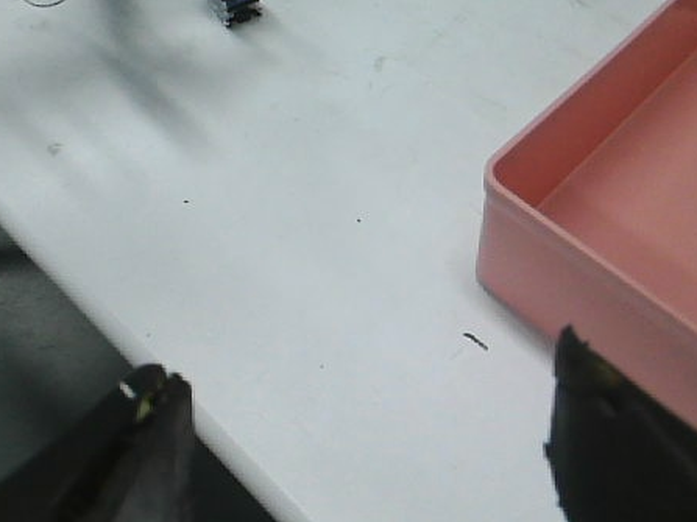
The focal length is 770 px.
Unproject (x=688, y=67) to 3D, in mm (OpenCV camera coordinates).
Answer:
(240, -136, 535)

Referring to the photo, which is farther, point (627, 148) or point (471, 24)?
point (471, 24)

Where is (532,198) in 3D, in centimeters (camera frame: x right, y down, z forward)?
(11.0, -3.7, 45.7)

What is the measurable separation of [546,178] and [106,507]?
400mm

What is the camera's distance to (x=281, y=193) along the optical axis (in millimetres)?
479

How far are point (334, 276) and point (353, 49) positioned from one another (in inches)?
7.33

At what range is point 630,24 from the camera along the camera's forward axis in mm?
559

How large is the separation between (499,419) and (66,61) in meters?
0.370

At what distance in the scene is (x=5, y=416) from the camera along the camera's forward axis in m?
1.178

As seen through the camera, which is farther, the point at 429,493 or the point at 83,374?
the point at 83,374

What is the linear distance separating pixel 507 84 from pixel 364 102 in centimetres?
10.2

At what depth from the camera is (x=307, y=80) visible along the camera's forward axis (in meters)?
0.526

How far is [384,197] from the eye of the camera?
1.577ft

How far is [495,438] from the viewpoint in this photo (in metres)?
0.407

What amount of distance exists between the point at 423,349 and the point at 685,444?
0.346 m

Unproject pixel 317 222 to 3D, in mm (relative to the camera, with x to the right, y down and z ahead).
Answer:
(-19, -24, 470)

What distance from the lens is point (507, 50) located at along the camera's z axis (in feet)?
1.791

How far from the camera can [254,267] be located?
17.81 inches

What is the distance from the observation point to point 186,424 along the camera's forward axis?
11.5 cm

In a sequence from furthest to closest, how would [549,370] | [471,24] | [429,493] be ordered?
1. [471,24]
2. [549,370]
3. [429,493]

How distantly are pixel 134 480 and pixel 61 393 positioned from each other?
1190 mm

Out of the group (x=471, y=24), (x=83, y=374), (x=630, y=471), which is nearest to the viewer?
(x=630, y=471)

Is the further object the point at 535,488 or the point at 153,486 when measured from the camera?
the point at 535,488
